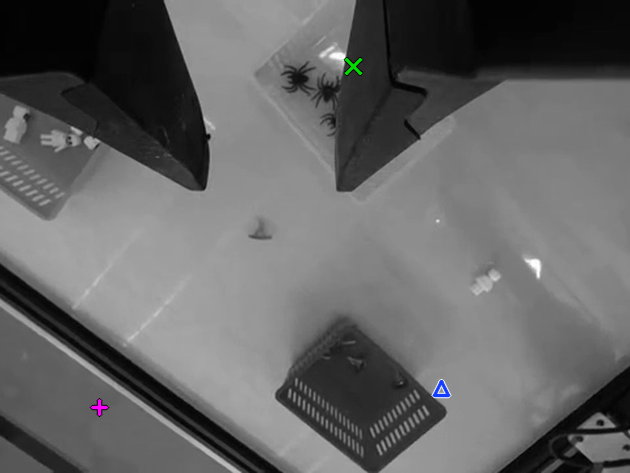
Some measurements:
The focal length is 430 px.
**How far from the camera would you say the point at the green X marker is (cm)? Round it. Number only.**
8

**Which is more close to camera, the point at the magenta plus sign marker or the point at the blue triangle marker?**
point at the blue triangle marker

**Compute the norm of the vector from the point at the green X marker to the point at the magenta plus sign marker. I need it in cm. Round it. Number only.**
168

